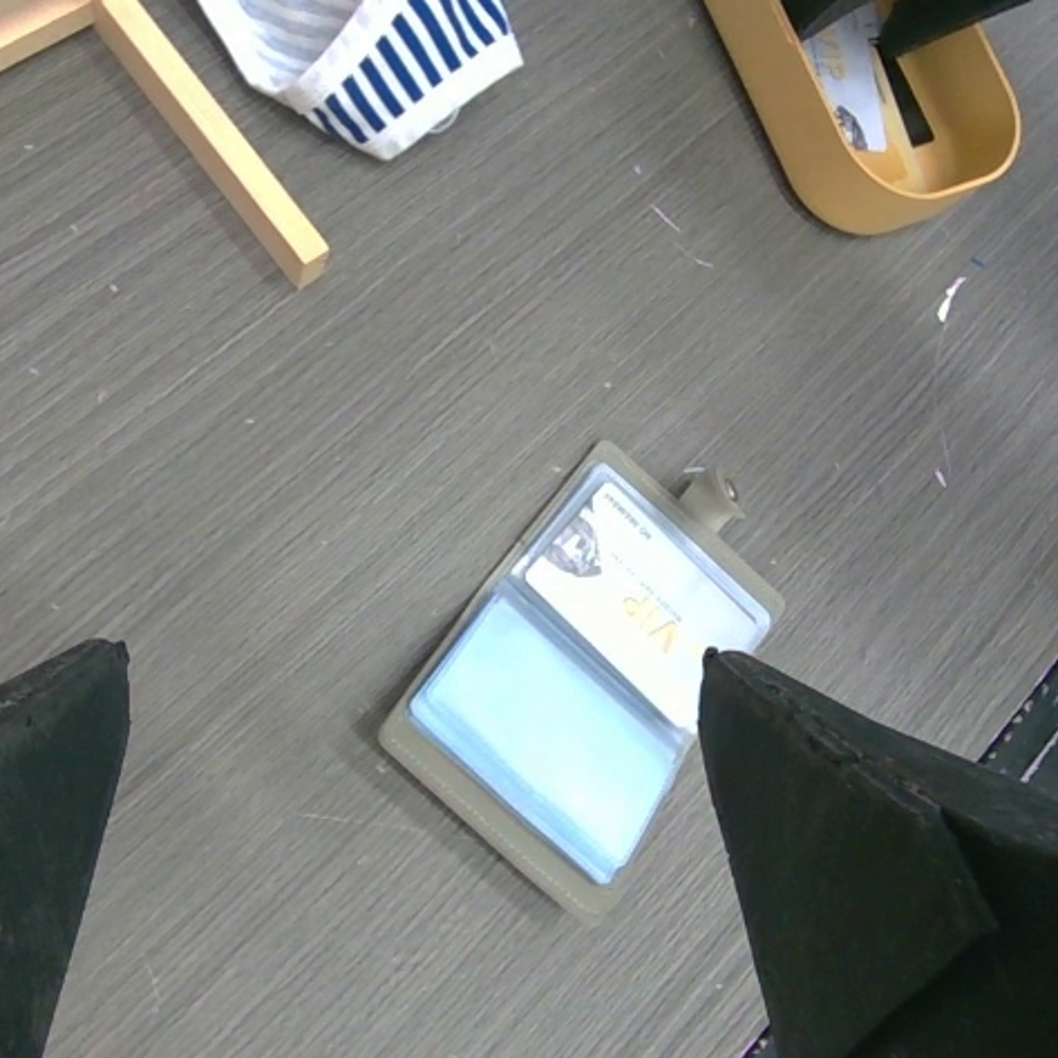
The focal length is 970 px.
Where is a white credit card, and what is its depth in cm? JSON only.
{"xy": [634, 593], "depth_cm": 37.5}
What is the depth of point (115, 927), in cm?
32.0
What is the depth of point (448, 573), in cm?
37.1
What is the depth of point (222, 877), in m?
0.331
